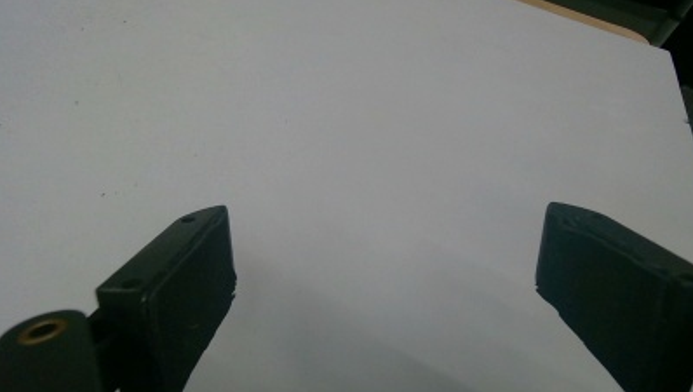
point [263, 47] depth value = 23.3 centimetres
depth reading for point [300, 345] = 12.0 centimetres
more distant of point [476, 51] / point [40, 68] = point [476, 51]
